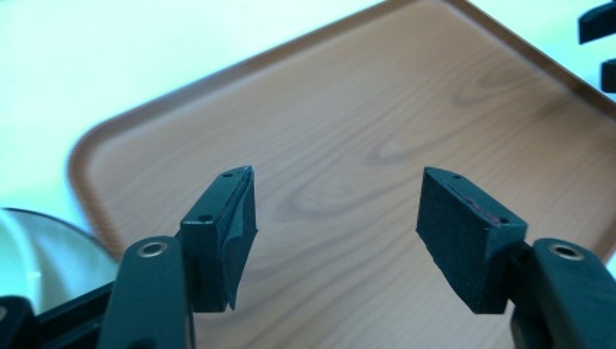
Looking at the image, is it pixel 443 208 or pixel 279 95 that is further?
pixel 279 95

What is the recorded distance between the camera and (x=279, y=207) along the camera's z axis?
0.202m

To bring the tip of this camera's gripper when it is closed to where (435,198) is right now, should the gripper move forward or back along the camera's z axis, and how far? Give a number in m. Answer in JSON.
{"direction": "back", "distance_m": 0.022}

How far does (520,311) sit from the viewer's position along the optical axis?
67mm

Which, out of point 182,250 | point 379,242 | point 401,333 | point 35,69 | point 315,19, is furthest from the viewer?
point 315,19

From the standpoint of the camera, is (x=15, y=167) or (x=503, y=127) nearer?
(x=15, y=167)

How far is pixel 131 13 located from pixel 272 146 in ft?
0.597

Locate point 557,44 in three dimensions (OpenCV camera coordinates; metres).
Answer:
(0.263, -0.138, 0.330)

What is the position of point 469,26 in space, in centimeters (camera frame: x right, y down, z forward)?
(16.5, -15.1, 32.0)

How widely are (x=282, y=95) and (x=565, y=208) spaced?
226 millimetres

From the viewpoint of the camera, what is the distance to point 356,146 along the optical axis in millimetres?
232

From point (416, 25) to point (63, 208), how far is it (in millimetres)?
328

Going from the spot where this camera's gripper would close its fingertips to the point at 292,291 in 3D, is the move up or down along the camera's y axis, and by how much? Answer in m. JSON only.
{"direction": "down", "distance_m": 0.059}

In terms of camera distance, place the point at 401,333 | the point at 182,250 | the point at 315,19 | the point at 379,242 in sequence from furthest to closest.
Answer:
1. the point at 315,19
2. the point at 379,242
3. the point at 401,333
4. the point at 182,250

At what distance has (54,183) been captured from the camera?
19.2 centimetres

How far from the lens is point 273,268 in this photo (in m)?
0.184

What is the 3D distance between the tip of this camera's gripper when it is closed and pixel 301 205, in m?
0.093

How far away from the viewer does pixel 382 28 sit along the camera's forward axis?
0.995ft

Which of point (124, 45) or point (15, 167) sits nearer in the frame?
point (15, 167)

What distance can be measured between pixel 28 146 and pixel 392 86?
266 millimetres

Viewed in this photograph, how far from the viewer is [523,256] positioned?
7.2cm

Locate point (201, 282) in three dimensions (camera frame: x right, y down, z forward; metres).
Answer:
(-0.025, 0.025, 0.074)

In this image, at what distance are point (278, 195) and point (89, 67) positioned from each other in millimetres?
178

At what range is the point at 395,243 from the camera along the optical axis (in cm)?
20.0

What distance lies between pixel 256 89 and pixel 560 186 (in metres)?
0.244

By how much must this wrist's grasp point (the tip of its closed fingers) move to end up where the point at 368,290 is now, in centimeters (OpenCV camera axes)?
(2.5, 6.0, 7.0)

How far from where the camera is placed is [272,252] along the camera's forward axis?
188mm
